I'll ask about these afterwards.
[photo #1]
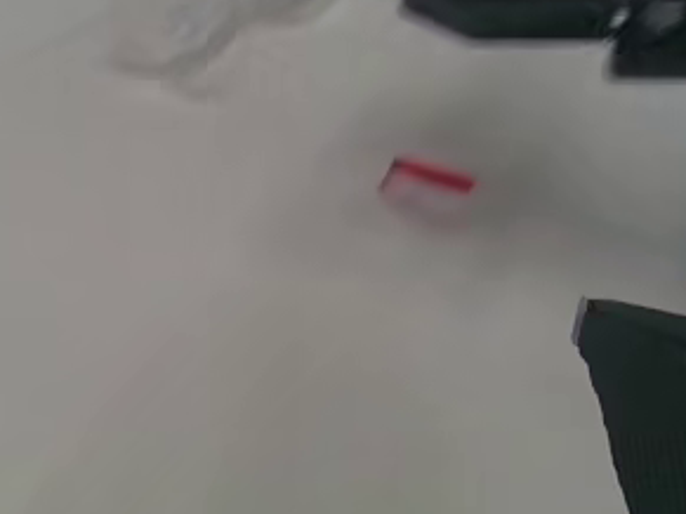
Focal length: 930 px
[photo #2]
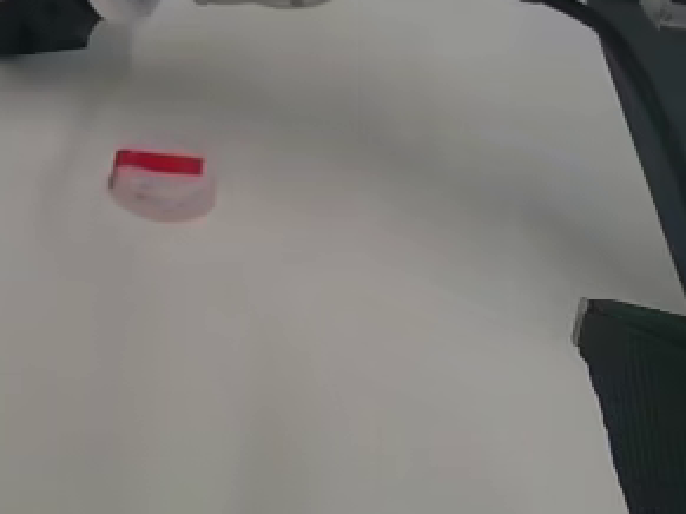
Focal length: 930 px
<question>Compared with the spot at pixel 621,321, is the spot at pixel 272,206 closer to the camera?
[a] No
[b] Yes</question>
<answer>a</answer>
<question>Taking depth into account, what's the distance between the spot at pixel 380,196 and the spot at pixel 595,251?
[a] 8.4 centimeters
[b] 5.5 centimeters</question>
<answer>a</answer>
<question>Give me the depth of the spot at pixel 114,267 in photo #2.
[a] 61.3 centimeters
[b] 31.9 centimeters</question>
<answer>b</answer>
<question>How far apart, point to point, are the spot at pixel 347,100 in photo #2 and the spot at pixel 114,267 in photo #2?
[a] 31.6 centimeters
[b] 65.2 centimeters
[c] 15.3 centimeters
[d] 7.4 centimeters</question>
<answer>c</answer>
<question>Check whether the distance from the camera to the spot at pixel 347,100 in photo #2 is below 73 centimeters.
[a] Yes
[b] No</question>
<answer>a</answer>
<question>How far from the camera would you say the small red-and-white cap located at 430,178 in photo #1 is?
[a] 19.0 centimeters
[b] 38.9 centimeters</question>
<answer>b</answer>
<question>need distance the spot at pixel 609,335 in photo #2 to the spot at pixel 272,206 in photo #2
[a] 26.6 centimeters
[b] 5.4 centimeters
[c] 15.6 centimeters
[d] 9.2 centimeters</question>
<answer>a</answer>
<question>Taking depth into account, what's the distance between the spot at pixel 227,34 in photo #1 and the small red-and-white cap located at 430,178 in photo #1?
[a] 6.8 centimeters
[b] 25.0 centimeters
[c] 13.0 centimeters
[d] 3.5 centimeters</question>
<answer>c</answer>
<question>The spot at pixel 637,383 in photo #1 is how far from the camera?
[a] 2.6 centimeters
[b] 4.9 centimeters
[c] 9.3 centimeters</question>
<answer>c</answer>
